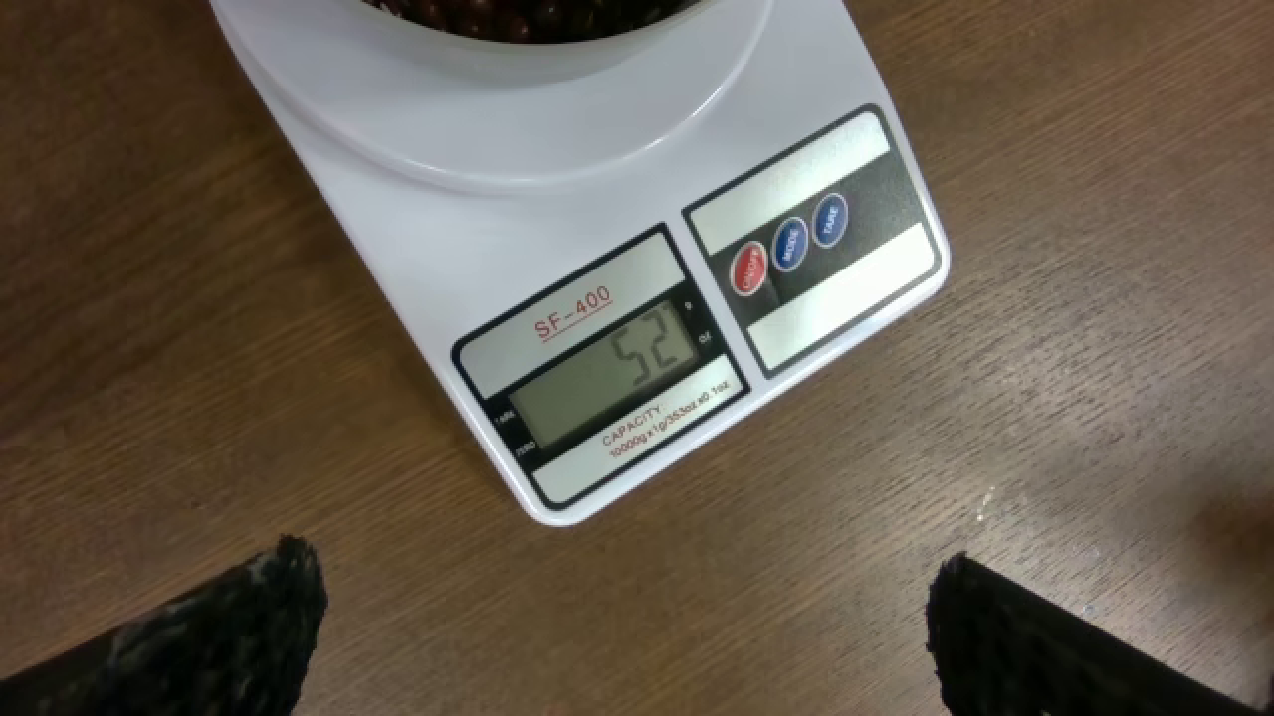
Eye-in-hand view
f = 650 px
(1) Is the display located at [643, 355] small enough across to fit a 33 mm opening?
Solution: yep
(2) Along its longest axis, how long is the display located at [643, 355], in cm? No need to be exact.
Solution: 5 cm
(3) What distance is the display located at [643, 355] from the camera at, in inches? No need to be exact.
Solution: 7 in
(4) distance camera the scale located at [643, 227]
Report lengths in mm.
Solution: 176 mm
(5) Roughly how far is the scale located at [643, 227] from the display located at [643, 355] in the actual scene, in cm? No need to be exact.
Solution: 4 cm
